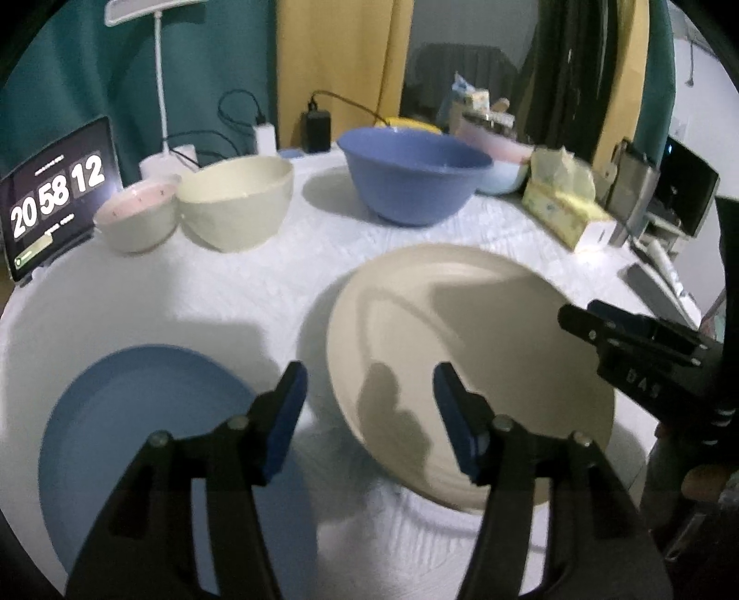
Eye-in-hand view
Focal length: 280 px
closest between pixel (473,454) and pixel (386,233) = pixel (473,454)
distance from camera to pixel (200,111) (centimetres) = 30.7
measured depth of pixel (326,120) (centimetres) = 35.9
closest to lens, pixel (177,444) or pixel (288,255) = pixel (177,444)
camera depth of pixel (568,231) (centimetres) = 28.7
